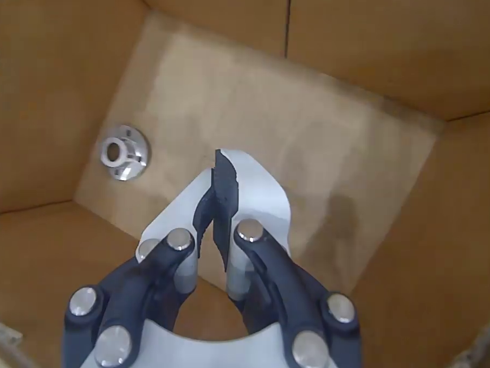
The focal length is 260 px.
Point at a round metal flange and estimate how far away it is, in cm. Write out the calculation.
Position in the image: (125, 147)
Edge pixels: (106, 166), (144, 138)
Span in the image = sqrt((144 - 106)^2 + (166 - 138)^2) = 47 px
Physical span ≈ 4.7 cm
Distance from the camera = focal length * physical span / span in the image = 260 * 4.7 / 47 = 26.0 cm
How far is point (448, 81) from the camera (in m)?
0.146
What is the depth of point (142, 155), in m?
0.265
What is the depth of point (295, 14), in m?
0.155
